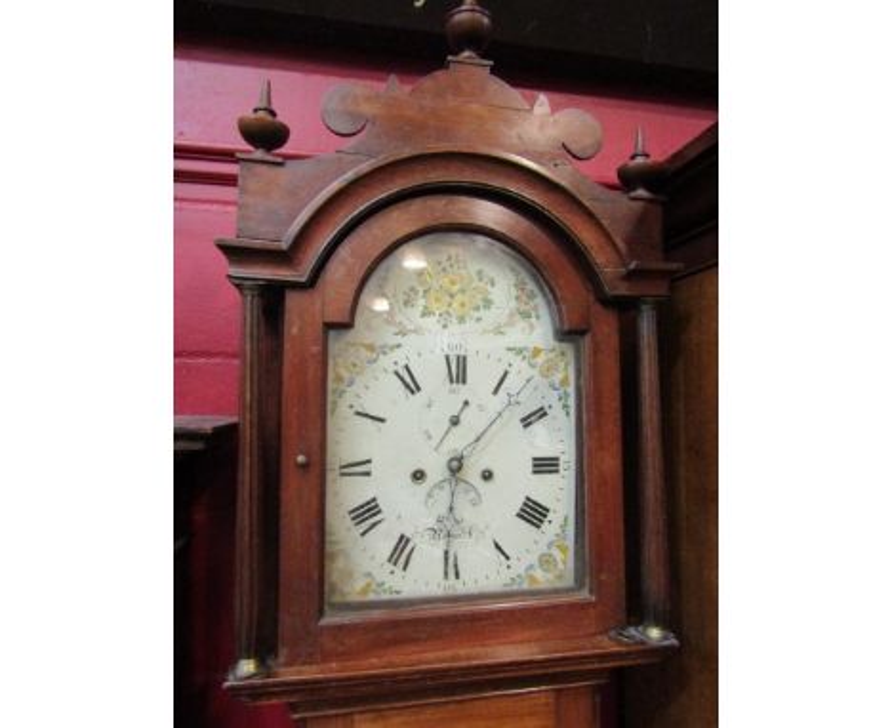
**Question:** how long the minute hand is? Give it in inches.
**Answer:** ~5.1 inches.

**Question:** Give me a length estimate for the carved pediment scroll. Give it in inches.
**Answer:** ~12.8 inches.

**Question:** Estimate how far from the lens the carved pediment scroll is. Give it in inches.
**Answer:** ~31.1 inches.

